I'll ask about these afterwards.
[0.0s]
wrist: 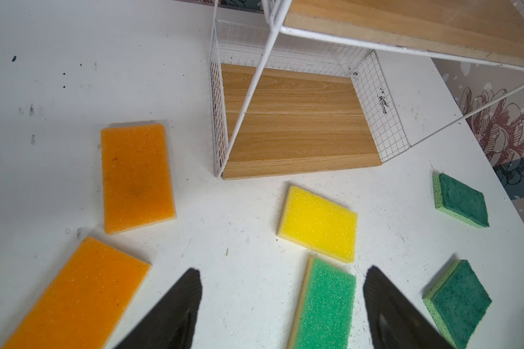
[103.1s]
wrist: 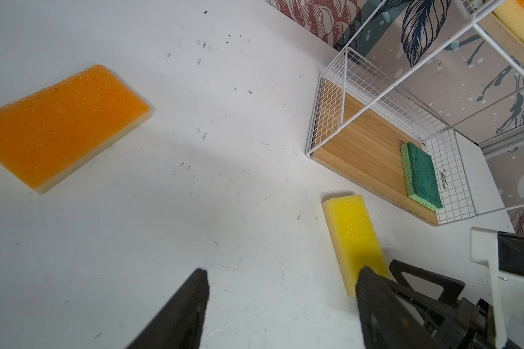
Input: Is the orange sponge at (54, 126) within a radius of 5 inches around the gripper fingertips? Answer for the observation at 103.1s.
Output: no
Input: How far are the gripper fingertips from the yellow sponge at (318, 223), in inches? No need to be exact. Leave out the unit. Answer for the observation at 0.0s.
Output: 9
